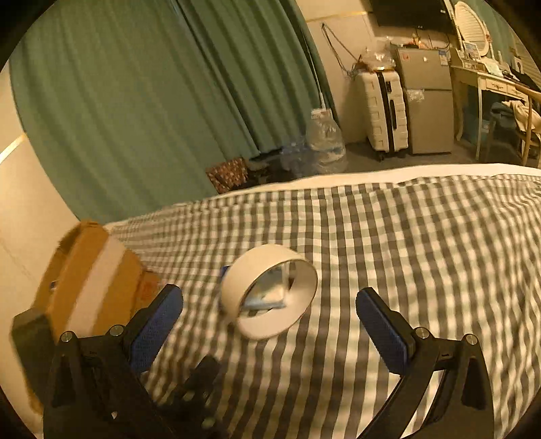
Estimate the camera's range to the spot at 248,308. Report lengths in mm.
Answer: About 173 mm
How far away from the viewer does the spot at 263,61 sit? Report lengths in mm.
Answer: About 1310 mm
I'd like the distance from the camera to the spot at 273,227. Report lengths in mm.
Answer: About 254 mm
Determine the additional camera distance of the spot at 366,61 over the spot at 253,274. Report lengths in mm.
Answer: About 774 mm
Camera distance of the spot at 205,212? Report lengths in mm.
Answer: About 315 mm
Along the viewing direction, how far away is the spot at 372,170? Report lengths in mm.
Answer: About 1229 mm
Report the point-to-point distance between the spot at 205,212 and the spot at 372,170. Report lengths in mm.
Answer: About 1247 mm
